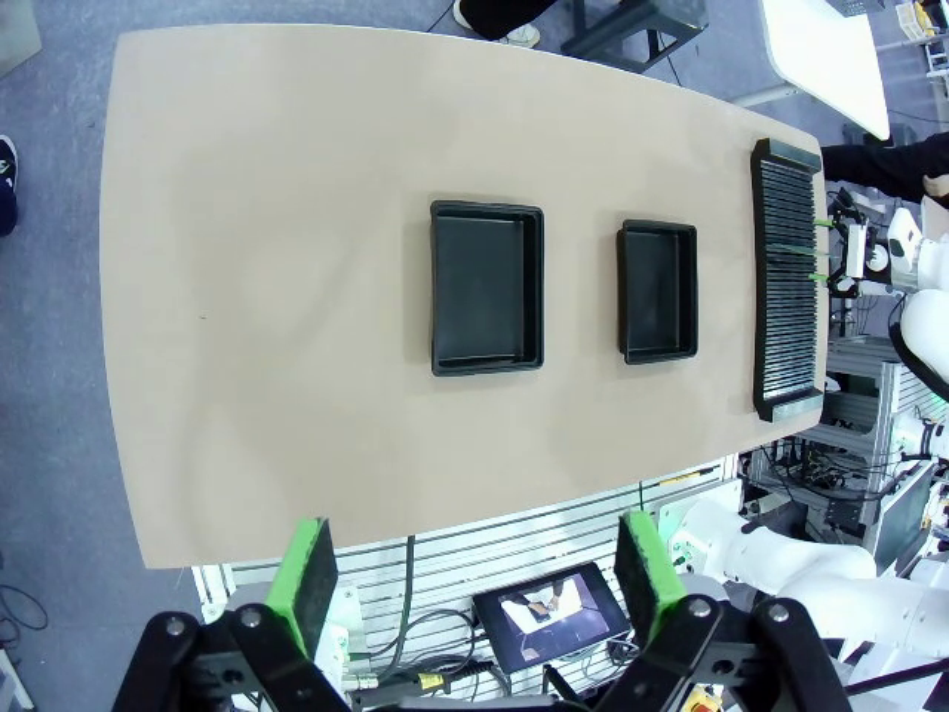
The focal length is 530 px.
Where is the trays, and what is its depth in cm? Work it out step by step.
Pixel: (487, 287)
Endpoints: (487, 203), (487, 373)
Size in pixels = 373 - 203 = 170 px
Physical size ≈ 19.0 cm
Depth = focal length · physical size / size in pixels = 530 · 19.0 / 170 = 59.2 cm
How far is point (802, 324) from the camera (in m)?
0.853
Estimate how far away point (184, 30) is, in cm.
43.2
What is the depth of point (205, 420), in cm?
50.9
